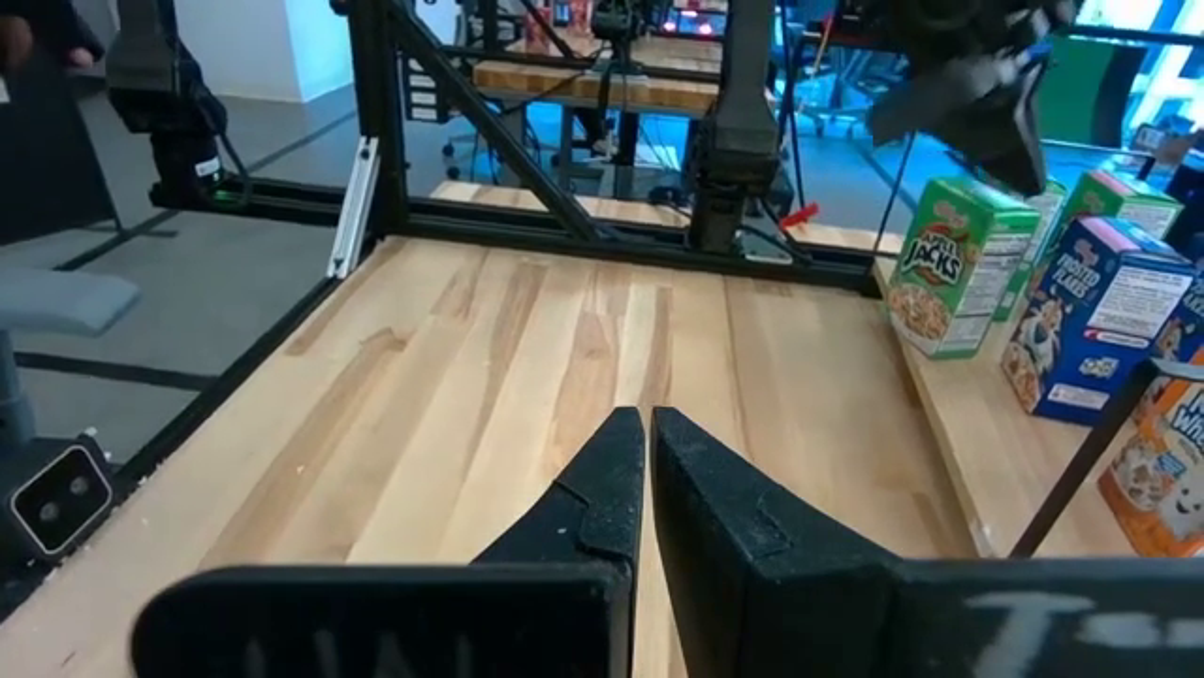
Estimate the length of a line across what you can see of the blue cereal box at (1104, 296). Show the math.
Actual size ≈ 13.0 cm
Edges: (1038, 413), (1143, 230)
Size in pixels = √((1143 - 1038)² + (413 - 230)²) = 211 px
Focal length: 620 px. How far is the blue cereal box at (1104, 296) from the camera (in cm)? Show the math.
Depth = focal length × actual size / size in pixels = 620 × 13.0 / 211 = 38.2 cm
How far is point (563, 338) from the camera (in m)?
0.539
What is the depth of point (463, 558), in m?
0.341
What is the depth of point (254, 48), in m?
3.528
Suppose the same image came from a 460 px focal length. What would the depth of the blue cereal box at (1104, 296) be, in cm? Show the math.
Depth = focal length × actual size / size in pixels = 460 × 13.0 / 211 = 28.3 cm
